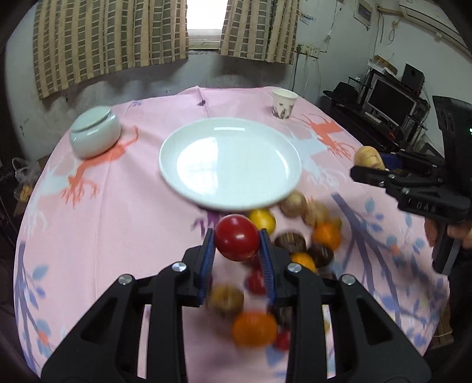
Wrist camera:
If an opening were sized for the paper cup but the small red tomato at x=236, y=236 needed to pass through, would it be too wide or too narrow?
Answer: Too wide
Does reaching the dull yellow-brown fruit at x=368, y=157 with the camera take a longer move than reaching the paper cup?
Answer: No
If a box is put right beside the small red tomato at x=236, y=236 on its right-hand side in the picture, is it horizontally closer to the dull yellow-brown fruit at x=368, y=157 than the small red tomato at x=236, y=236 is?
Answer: Yes
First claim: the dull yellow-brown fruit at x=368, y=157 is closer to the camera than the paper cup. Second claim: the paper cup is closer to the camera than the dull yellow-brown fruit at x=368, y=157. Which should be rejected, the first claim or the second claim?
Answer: The second claim
